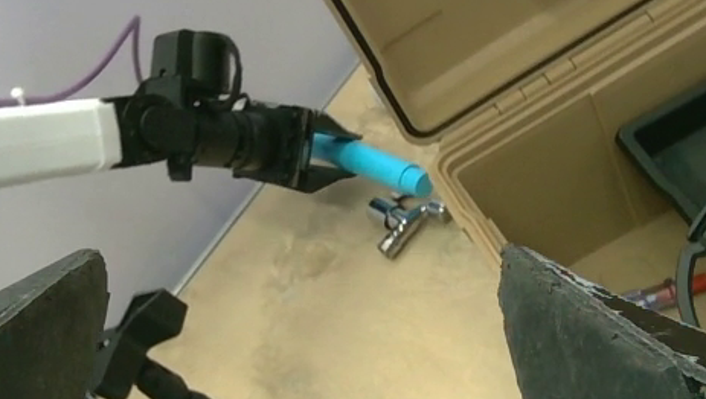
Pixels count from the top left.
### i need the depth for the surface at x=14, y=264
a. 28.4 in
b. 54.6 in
a

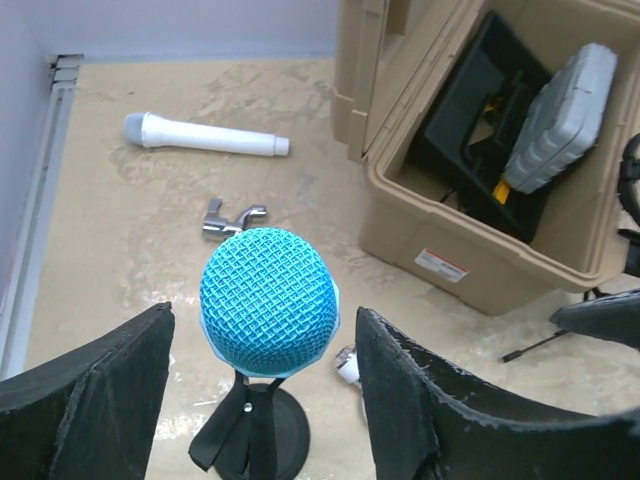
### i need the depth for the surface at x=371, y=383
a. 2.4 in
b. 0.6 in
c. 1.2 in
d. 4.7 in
d

